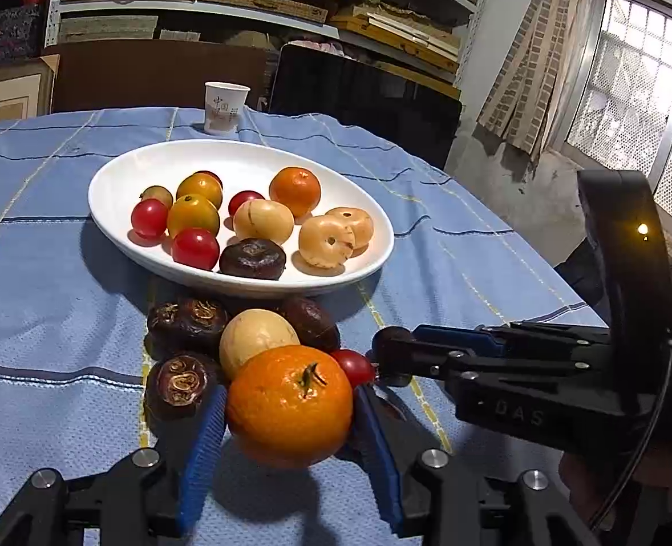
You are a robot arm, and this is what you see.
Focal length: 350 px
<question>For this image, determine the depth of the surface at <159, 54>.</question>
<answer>100.7 centimeters</answer>
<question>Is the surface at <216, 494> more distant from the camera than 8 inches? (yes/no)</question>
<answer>no</answer>
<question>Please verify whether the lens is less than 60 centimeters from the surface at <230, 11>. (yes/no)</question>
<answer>no</answer>
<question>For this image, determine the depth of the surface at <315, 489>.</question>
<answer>13.5 centimeters</answer>
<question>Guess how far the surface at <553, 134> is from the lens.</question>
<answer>136.2 centimeters</answer>
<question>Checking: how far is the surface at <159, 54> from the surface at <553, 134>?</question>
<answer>172.8 centimeters</answer>
